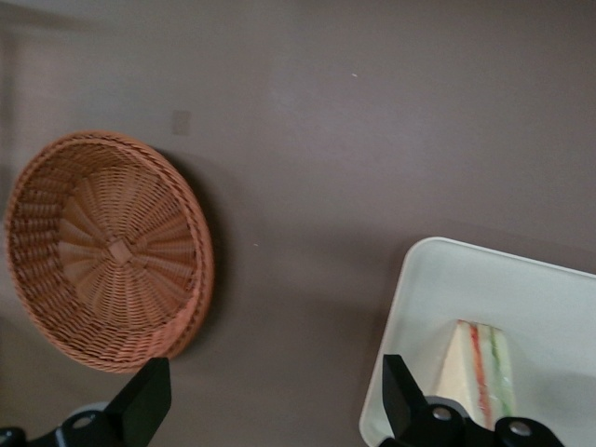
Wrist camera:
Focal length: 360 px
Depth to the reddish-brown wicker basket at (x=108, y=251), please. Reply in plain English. Along the camera's viewing axis, the reddish-brown wicker basket at (x=108, y=251) is 47.7 centimetres out.
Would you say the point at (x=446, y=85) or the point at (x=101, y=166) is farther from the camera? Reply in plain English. Of the pair the point at (x=446, y=85) and the point at (x=101, y=166), the one farther out is the point at (x=101, y=166).
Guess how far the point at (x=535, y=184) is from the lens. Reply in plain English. Looking through the camera, the point at (x=535, y=184) is about 35.9 centimetres away.
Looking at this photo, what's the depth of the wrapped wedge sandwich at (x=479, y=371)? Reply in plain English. The wrapped wedge sandwich at (x=479, y=371) lies at roughly 35.3 centimetres from the camera.
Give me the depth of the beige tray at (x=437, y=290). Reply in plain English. In camera coordinates, the beige tray at (x=437, y=290) has a depth of 39.0 centimetres.
